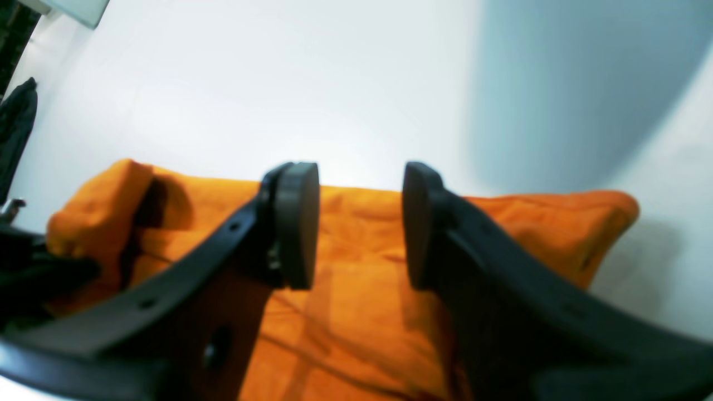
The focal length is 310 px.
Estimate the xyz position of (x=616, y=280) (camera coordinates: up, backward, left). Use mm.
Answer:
(-34, -131, -112)

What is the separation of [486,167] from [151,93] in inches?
16.27

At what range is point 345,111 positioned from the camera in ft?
0.746

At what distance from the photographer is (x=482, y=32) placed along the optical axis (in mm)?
191

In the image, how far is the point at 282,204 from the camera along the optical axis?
0.085 m

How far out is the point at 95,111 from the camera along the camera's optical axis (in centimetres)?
45.8

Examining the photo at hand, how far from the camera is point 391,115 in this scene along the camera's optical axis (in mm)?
207

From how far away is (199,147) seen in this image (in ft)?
0.999

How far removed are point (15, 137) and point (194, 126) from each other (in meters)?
0.595

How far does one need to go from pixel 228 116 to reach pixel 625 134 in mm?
297

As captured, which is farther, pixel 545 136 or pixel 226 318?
pixel 545 136

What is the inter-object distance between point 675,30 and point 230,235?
0.216 m

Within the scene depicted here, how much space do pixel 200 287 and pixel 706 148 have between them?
197mm

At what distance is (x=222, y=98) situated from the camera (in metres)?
0.307

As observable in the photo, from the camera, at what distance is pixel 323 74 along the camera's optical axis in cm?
24.9

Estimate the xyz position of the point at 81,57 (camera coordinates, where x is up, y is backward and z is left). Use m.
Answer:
(0.271, -0.566, 0.519)

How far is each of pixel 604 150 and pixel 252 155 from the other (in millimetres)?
240

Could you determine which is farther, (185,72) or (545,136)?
(185,72)

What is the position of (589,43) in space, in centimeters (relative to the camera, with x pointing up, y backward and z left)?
(8.3, -16.0, -12.3)

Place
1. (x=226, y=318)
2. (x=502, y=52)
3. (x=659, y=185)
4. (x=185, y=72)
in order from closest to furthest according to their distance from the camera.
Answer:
(x=226, y=318)
(x=659, y=185)
(x=502, y=52)
(x=185, y=72)

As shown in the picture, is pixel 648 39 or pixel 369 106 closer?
pixel 648 39

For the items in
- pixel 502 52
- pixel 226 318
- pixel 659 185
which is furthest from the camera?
pixel 502 52

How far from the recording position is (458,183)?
0.174m
